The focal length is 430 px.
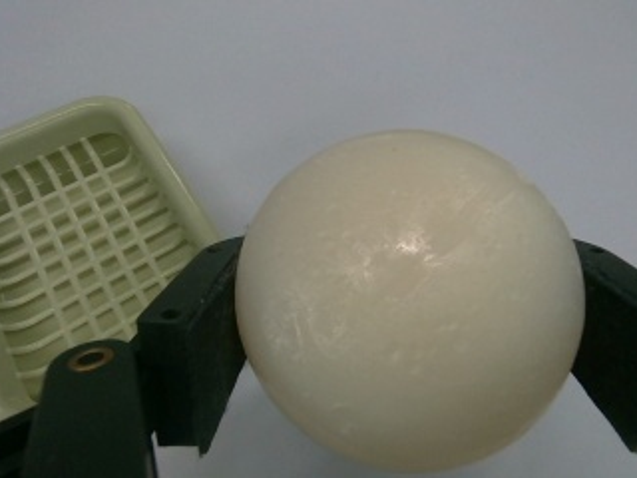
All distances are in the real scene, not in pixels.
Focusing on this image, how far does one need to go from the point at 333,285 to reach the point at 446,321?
0.73 inches

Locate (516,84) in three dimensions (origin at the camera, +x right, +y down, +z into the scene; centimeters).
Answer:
(11.1, -8.6, 23.2)

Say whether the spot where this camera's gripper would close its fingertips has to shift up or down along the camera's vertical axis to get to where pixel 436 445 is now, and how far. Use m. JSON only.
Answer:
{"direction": "down", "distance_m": 0.024}

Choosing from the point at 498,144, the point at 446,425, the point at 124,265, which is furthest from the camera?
the point at 498,144

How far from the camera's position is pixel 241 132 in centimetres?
21.9

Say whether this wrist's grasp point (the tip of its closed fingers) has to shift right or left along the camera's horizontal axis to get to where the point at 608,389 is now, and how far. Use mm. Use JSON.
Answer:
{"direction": "right", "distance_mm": 34}

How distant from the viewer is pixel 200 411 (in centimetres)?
7.1

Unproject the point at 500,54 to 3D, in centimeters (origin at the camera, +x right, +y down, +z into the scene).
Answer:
(10.7, -10.8, 24.4)

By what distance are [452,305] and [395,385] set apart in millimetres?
15

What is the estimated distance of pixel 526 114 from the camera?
0.725ft

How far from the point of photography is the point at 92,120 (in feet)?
0.61

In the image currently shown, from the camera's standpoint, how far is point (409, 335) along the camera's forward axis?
2.55 inches

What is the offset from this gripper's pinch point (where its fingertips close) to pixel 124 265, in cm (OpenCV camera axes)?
(-9.0, 0.2, 5.4)

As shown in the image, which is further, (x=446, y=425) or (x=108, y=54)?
(x=108, y=54)

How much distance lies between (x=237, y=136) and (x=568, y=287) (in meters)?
0.18

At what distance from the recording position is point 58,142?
187 mm

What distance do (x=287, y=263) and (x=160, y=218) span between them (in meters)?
0.12

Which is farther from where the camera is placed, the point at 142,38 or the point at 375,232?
the point at 142,38

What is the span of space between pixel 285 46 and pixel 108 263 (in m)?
0.16

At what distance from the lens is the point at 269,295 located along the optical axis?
74mm

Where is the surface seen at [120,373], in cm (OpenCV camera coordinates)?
(-2.8, 1.9, 6.4)

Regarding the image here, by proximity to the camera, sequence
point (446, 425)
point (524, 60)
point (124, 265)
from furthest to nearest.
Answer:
point (524, 60), point (124, 265), point (446, 425)

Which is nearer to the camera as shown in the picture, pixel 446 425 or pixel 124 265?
pixel 446 425

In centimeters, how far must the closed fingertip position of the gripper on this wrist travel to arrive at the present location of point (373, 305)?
4.7

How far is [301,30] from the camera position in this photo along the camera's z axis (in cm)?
25.7

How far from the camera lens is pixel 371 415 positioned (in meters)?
0.06

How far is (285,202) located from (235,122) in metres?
0.15
